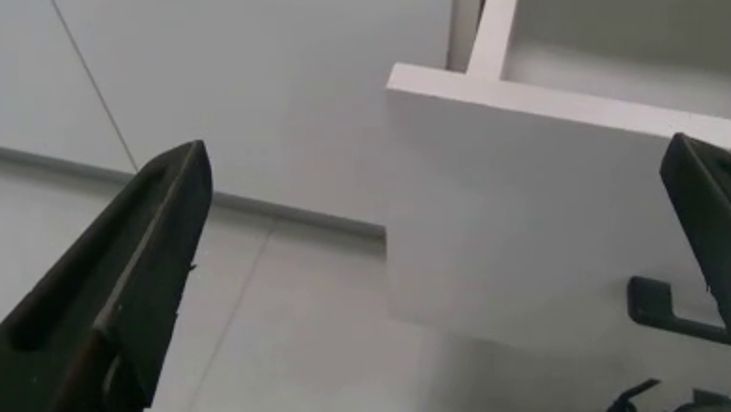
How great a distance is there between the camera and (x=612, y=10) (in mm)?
540

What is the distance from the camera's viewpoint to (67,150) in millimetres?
724

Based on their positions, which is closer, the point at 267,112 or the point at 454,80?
the point at 454,80

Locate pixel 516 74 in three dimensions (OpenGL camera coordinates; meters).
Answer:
(0.124, 0.108, -0.494)

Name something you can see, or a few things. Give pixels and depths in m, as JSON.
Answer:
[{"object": "open drawer", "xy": [643, 123], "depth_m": 0.236}]

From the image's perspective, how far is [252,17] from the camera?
49.2 cm

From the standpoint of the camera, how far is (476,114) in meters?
0.252

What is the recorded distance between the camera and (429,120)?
261 mm

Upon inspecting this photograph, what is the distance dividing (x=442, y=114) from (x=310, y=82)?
0.959ft

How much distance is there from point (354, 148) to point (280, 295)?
0.766ft

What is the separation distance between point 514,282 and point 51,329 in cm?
27.8

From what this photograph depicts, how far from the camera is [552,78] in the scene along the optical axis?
0.490 m

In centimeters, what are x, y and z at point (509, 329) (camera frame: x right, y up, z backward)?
(8.6, -7.5, -36.8)

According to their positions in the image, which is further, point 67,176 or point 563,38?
point 67,176

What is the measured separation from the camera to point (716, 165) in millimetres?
113

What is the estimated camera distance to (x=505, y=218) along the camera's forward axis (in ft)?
0.965

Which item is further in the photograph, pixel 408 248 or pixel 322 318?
pixel 322 318

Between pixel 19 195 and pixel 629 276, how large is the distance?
796mm
